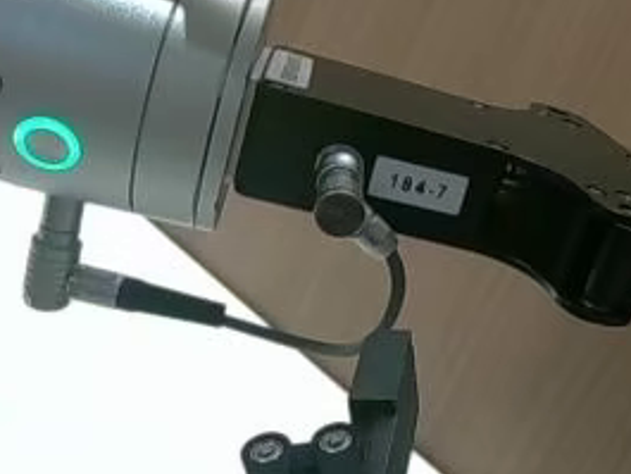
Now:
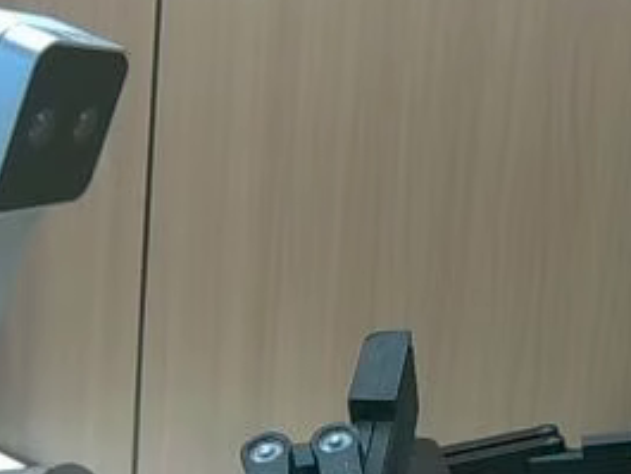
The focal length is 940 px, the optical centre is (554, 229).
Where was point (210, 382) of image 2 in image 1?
hidden
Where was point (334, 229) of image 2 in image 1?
out of view
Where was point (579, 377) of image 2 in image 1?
hidden
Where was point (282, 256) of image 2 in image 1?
out of view
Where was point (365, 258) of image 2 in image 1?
out of view
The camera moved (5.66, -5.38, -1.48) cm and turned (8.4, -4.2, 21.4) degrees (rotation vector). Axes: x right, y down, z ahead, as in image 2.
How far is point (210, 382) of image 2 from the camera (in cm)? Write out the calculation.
In image 1: hidden, so can't triangulate
Estimated depth ≈ 73.4 cm
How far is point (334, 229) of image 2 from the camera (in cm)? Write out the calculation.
In image 1: out of view, so can't triangulate
Estimated depth ≈ 65.9 cm
